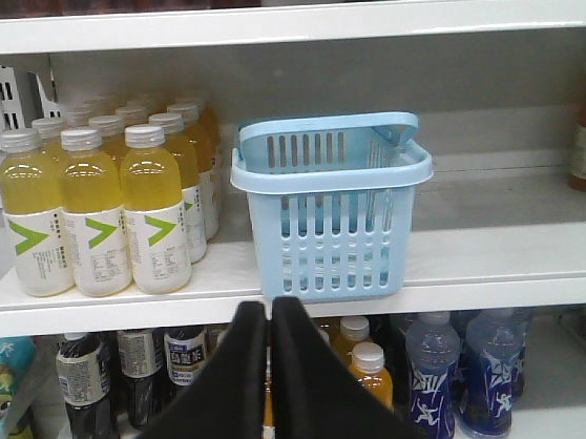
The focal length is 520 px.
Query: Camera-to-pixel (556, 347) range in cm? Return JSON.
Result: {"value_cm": 95.7}
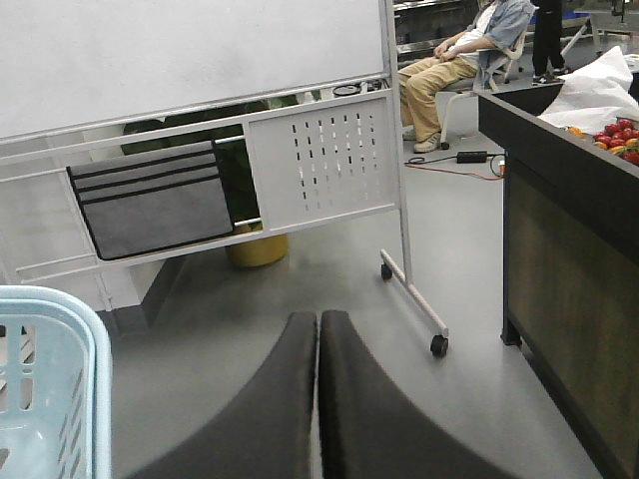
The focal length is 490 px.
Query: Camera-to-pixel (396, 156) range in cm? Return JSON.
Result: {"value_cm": 150.1}
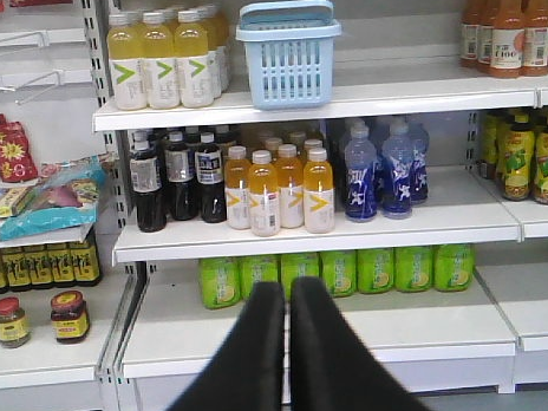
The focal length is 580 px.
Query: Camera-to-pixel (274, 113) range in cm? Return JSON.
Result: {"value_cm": 114.3}
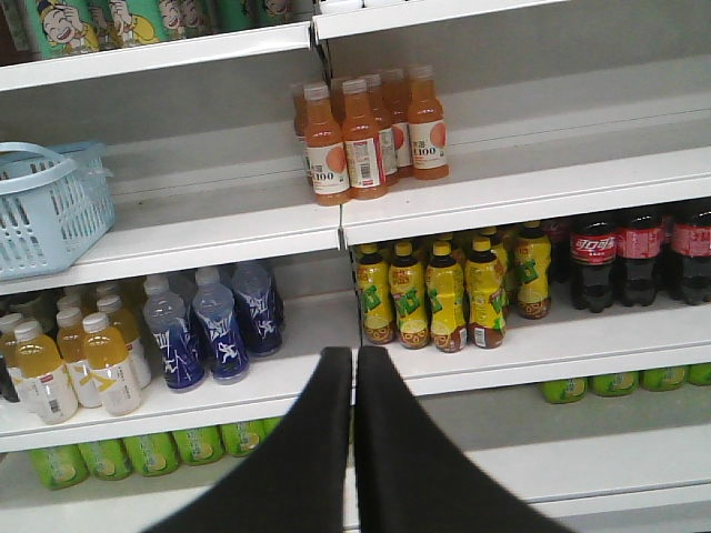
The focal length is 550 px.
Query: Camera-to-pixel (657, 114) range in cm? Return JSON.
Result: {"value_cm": 111.0}
